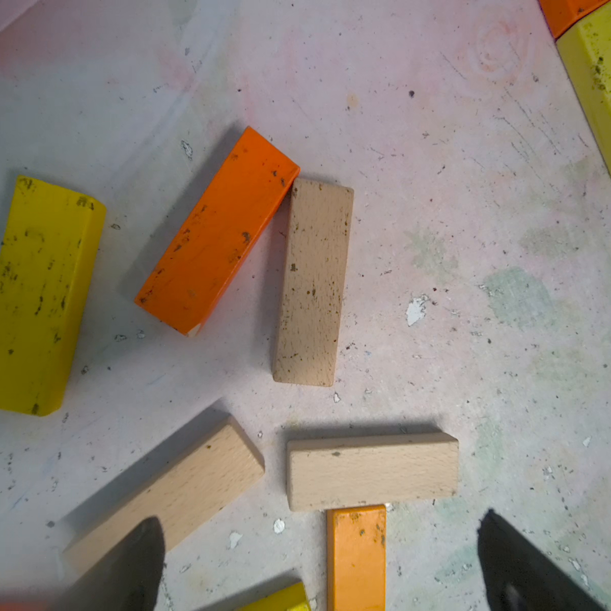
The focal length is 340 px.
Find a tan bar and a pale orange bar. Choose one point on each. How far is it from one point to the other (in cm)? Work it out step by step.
Tan bar: at (372, 471), depth ≈ 17.1 cm
Pale orange bar: at (355, 561), depth ≈ 17.4 cm
Gap across the image ≈ 4.5 cm
Depth gap = 17.4 − 17.1 = 0.3 cm
Total distance = √(gap across the image² + depth gap²) = √(4.5² + 0.3²) = 4.5 cm
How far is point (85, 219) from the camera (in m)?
0.14
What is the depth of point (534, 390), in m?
0.20
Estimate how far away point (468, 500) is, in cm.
19.7
